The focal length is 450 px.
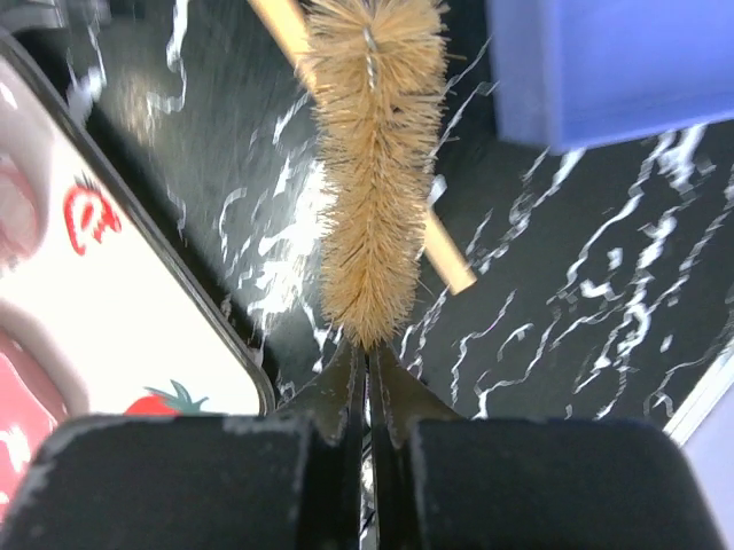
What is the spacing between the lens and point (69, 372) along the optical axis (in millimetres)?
264

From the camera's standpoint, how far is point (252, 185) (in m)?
0.23

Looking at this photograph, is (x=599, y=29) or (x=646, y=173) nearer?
(x=599, y=29)

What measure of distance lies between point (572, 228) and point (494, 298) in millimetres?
57

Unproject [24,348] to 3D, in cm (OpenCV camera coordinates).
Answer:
(-19.9, 4.0, 25.5)

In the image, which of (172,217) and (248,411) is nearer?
(172,217)

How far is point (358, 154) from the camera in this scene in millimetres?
110

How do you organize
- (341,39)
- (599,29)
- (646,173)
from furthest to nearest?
(646,173), (599,29), (341,39)

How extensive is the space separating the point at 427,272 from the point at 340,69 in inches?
6.26

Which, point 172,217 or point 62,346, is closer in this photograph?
point 172,217

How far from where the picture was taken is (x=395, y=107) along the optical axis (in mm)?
105

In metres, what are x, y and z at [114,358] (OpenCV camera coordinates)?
(-0.151, 0.046, 0.261)

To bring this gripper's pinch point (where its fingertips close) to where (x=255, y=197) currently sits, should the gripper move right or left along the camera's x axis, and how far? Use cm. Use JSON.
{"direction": "left", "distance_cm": 5.9}

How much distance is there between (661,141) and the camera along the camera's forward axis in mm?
229

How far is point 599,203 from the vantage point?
239 mm

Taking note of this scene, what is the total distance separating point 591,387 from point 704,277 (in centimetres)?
9.1

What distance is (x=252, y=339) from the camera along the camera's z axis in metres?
0.26

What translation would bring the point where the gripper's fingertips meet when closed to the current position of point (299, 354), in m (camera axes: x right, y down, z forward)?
(-0.041, 0.025, 0.118)

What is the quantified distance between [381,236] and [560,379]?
8.22 inches

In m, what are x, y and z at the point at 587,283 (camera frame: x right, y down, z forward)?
(0.123, 0.002, 0.255)

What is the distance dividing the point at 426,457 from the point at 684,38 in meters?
0.26

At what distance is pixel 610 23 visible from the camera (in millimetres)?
205

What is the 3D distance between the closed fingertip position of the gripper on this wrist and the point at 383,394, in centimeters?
6.0

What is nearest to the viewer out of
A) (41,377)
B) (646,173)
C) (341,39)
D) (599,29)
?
(341,39)

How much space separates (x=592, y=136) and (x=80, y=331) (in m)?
0.28

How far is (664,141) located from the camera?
229 mm

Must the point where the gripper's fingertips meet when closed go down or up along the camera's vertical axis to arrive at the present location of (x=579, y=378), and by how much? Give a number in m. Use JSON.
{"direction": "down", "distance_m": 0.042}
